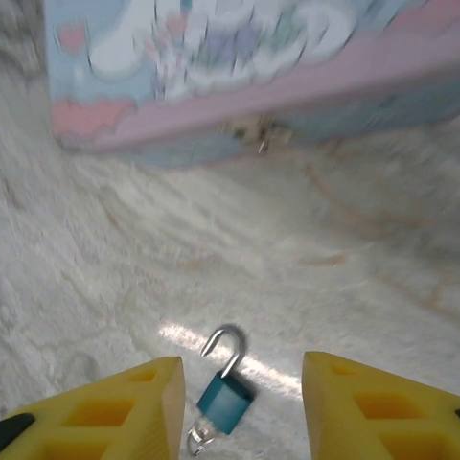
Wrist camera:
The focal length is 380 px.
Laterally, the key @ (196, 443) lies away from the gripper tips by 2.5 centimetres left.
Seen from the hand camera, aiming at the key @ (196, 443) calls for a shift down.
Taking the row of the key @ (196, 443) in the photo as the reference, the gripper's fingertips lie above it.
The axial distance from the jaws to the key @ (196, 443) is 7.4 centimetres.
